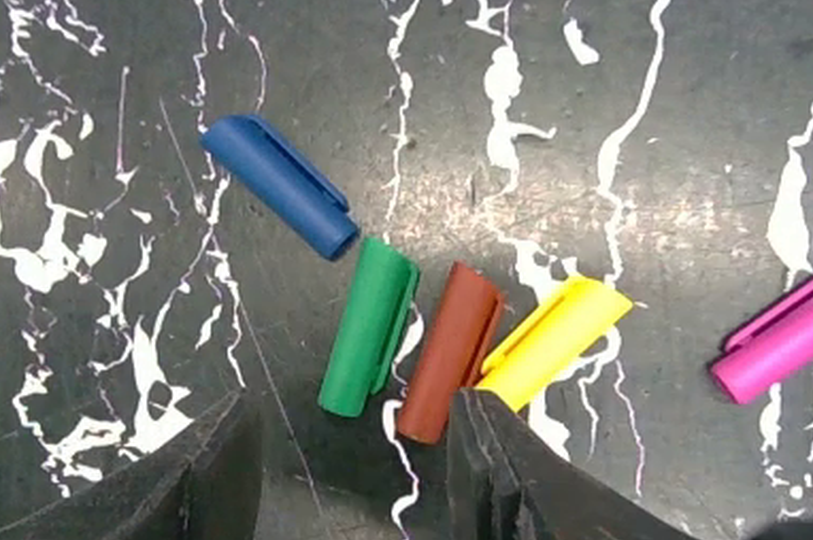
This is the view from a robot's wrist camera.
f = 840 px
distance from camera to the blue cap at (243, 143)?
approximately 19.5 centimeters
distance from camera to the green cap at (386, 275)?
approximately 19.5 centimeters
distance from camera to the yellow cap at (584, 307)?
approximately 19.0 centimeters
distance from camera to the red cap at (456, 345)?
approximately 19.4 centimeters
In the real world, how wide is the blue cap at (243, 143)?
approximately 1.5 centimeters
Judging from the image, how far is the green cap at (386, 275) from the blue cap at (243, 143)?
approximately 4.5 centimeters
